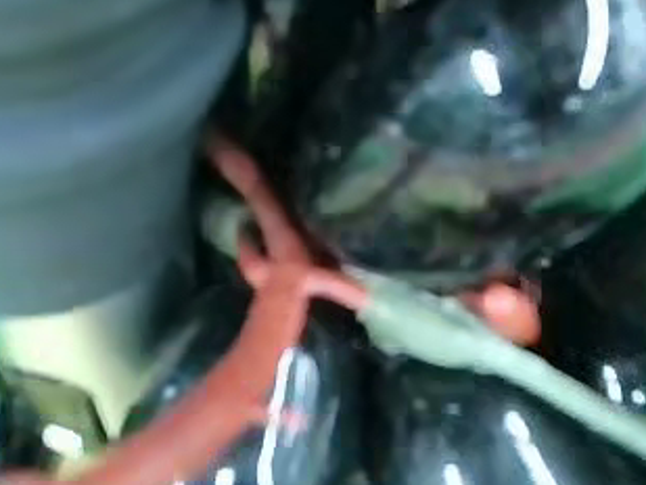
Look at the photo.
Operator: So how far away from us is the spot at pixel <306, 226> in this picture?
A: 5.8 inches B: 2.7 inches
Robot: B
Operator: Let me know the depth of the spot at pixel <191, 479>.
A: 2.5 inches B: 3.7 inches
Robot: A
Operator: Distance from the spot at pixel <398, 122> to the spot at pixel <306, 226>?
Robot: 0.6 inches.
Operator: How far is the spot at pixel <111, 84> away from the spot at pixel <191, 479>?
A: 3.5 inches B: 1.5 inches C: 2.3 inches
Robot: B
